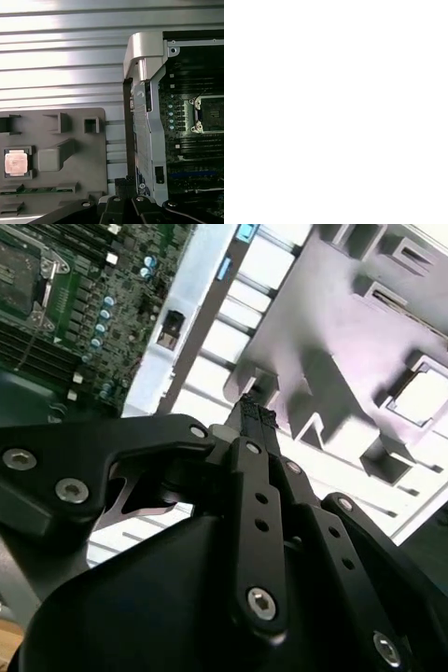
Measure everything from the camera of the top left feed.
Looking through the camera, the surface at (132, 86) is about 0.350 meters away.
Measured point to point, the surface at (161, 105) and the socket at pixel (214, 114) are 0.108 meters apart.
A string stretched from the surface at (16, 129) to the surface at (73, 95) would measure 0.132 meters.
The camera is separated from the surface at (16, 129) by 0.374 meters.
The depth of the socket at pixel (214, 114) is 0.364 meters.
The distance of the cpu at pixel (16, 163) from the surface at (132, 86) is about 0.267 meters.
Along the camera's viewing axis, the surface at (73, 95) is 0.386 meters out.
